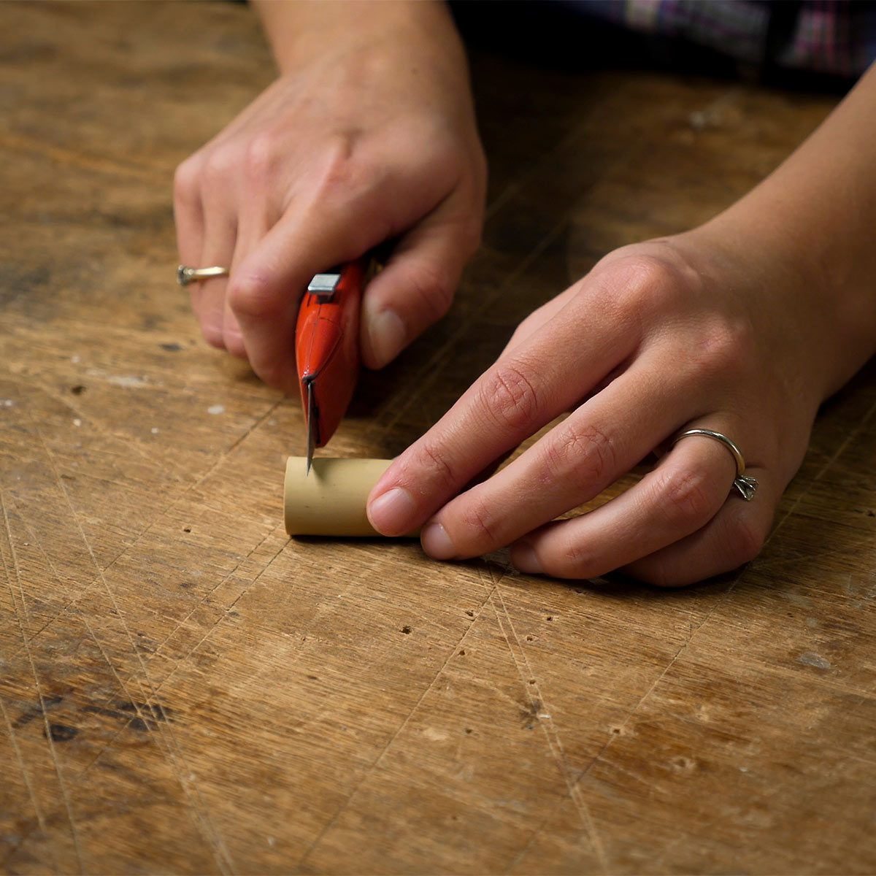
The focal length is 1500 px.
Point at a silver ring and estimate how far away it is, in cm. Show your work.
Location: (739, 460)
Edges: (697, 429), (756, 489)
Size in pixels = √((756 - 697)² + (489 - 429)²) = 84 px
True size ≈ 2.1 cm
Depth = focal length × true size / size in pixels = 1500 × 2.1 / 84 = 37.5 cm
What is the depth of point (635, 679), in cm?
36.3
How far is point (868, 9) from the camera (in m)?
0.540
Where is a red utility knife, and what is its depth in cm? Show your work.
Location: (328, 350)
Edges: (309, 472), (341, 266)
Size in pixels = √((341 - 309)² + (472 - 266)²) = 208 px
True size ≈ 5.7 cm
Depth = focal length × true size / size in pixels = 1500 × 5.7 / 208 = 41.1 cm
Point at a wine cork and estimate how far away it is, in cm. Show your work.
Location: (329, 496)
Edges: (283, 509), (388, 467)
Size in pixels = √((388 - 283)² + (509 - 467)²) = 113 px
True size ≈ 3.0 cm
Depth = focal length × true size / size in pixels = 1500 × 3.0 / 113 = 39.8 cm
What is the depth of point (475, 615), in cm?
38.0
